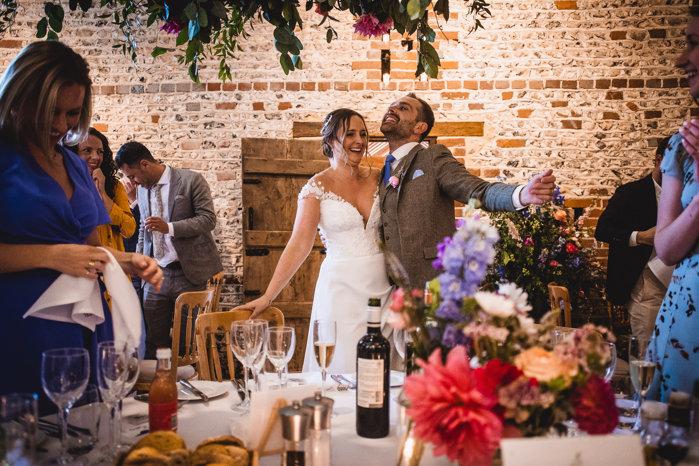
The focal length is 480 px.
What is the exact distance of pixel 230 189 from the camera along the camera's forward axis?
4.05m

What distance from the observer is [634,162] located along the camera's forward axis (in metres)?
3.85

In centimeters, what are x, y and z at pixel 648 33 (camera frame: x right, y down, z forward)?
(239, -159, 381)

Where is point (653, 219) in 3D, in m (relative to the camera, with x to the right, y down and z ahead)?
(1.92, -0.08, 2.99)

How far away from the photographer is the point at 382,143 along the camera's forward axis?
477 centimetres

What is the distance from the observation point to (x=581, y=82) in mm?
3861

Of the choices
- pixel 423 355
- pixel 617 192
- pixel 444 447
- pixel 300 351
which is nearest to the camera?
pixel 444 447

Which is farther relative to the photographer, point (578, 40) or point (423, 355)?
point (578, 40)

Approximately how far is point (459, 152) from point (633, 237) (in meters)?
1.49

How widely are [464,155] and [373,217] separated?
5.85 ft

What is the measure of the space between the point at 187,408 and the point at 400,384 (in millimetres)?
612

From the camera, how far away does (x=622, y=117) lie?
12.6ft

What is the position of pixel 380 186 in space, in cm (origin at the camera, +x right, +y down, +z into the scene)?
(16, -24, 246)

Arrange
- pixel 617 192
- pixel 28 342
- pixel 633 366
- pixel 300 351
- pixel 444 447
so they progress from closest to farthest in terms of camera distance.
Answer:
pixel 444 447, pixel 633 366, pixel 28 342, pixel 617 192, pixel 300 351

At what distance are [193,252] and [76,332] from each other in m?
2.27

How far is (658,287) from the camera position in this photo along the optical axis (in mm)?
2867

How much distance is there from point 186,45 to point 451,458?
13.2 feet

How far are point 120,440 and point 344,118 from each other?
6.14 ft

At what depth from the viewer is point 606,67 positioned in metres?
3.84

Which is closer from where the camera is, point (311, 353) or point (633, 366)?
point (633, 366)

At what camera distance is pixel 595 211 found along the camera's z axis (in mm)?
3888

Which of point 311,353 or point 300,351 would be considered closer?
point 311,353

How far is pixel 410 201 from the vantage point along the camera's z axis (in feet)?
7.62
